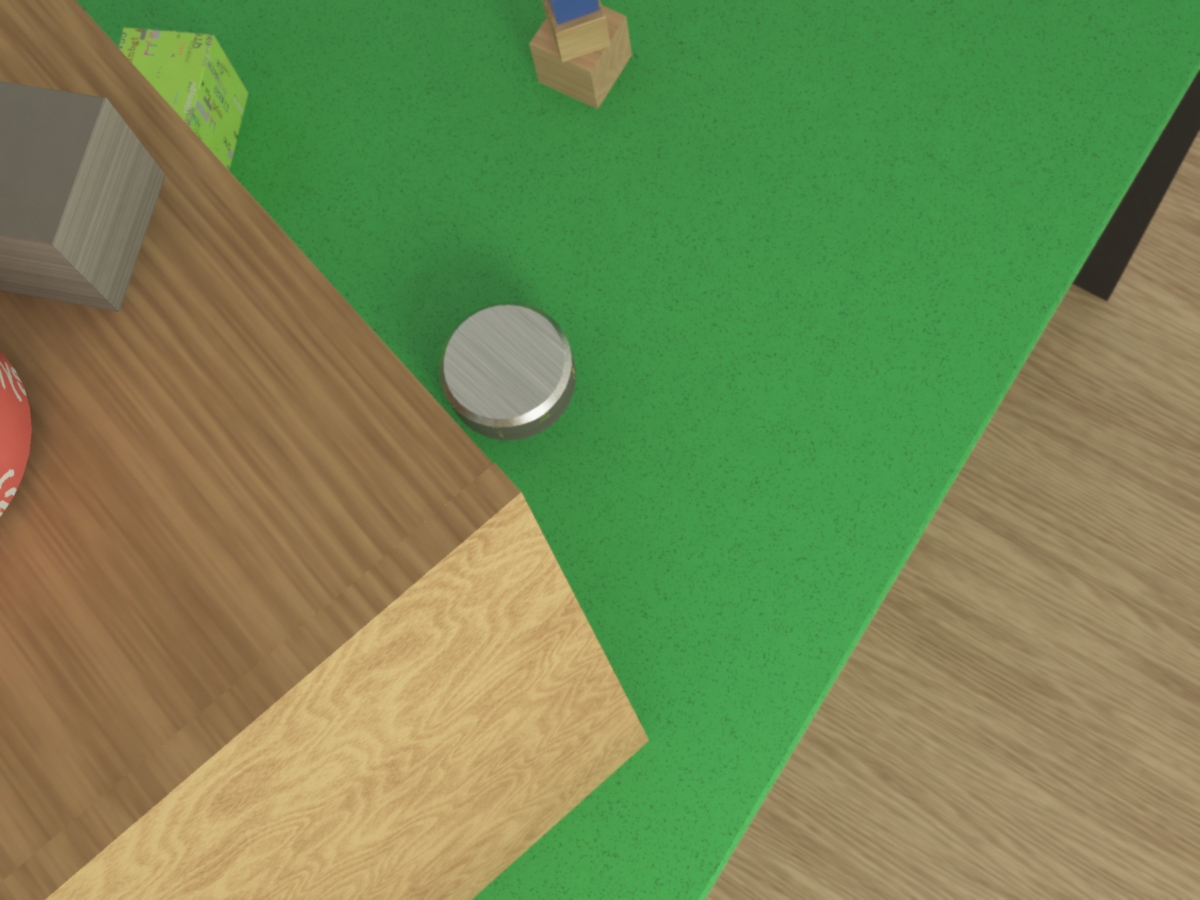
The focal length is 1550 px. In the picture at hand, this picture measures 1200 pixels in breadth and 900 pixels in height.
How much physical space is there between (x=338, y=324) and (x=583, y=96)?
0.64m

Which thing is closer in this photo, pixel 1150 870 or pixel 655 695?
pixel 655 695

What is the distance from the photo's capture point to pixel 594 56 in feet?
3.35

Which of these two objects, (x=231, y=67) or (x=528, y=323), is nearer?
(x=528, y=323)

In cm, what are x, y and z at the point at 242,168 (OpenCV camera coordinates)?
(-24.9, -19.6, 107.7)

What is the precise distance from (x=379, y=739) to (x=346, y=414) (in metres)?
0.13

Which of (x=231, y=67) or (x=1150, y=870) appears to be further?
(x=1150, y=870)

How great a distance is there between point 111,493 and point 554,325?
55.8 cm

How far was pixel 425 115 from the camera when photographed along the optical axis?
107.6 cm

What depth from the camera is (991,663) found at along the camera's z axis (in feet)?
5.96

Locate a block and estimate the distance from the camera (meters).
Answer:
[579, 33], 0.999 meters

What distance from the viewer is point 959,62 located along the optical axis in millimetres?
1048

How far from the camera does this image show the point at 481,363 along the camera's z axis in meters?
0.98

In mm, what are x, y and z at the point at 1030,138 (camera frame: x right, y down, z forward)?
(286, -207, 1025)

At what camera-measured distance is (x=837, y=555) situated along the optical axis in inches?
37.45

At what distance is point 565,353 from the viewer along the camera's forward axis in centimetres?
97.3

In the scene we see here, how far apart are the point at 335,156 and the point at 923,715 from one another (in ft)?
3.46

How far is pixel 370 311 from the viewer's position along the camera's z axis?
40.68 inches
